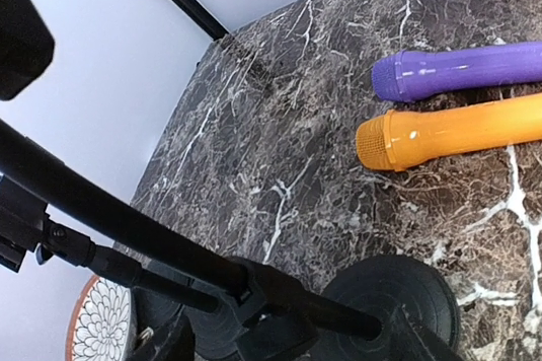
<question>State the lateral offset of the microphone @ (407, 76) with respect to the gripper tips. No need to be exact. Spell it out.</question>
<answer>Four inches right</answer>
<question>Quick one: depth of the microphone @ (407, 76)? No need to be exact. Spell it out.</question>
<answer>Eleven inches</answer>
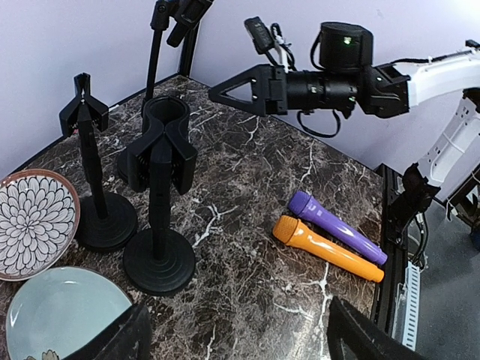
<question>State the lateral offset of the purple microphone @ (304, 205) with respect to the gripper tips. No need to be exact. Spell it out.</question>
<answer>Five inches right</answer>
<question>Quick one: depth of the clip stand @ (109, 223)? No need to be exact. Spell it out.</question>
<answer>Fourteen inches</answer>
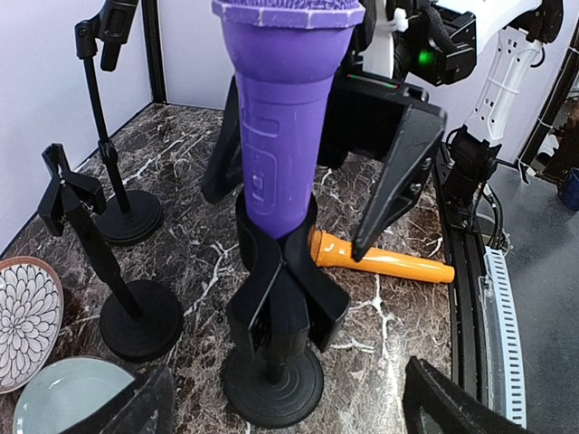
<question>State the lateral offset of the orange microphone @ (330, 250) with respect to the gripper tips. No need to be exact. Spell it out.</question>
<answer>Two inches right</answer>
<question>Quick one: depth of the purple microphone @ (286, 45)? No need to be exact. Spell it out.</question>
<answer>Three inches</answer>
